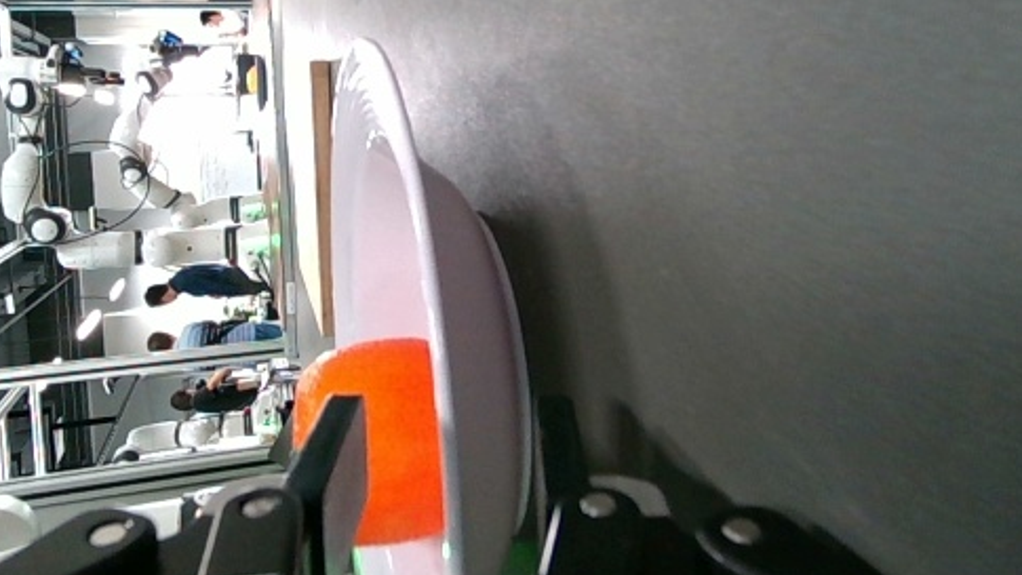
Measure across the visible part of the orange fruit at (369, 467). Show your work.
Actual size ≈ 5.4 cm
Opposite edges: (355, 343), (378, 542)
Size in pixels = √((378 - 355)² + (542 - 343)²) = 200 px
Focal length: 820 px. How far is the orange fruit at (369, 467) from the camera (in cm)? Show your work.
Distance from the camera = focal length · actual size / size in pixels = 820 · 5.4 / 200 = 22.1 cm
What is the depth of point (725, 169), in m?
0.122
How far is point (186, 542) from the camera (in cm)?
12.0
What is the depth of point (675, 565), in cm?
11.1
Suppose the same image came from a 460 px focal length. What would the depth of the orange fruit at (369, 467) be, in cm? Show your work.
Distance from the camera = focal length · actual size / size in pixels = 460 · 5.4 / 200 = 12.4 cm
